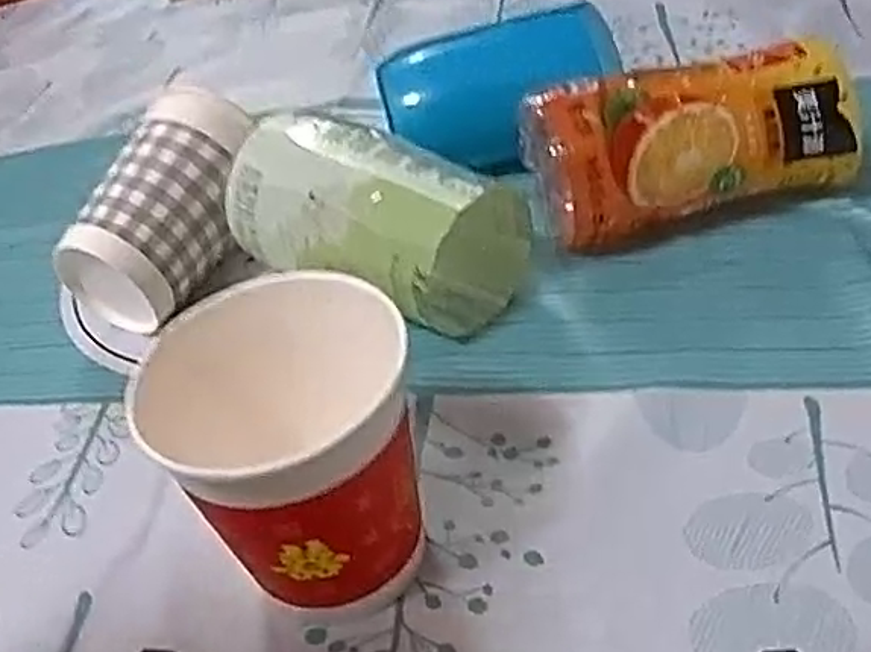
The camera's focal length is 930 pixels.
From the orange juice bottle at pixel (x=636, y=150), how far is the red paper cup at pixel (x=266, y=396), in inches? 6.5 inches
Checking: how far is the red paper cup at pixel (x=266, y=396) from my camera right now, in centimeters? 23.5 centimeters
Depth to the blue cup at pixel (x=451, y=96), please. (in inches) 14.6 inches
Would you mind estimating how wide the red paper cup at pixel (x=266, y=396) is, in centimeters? 6.2 centimeters
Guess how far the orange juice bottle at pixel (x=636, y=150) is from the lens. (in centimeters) 31.7 centimeters
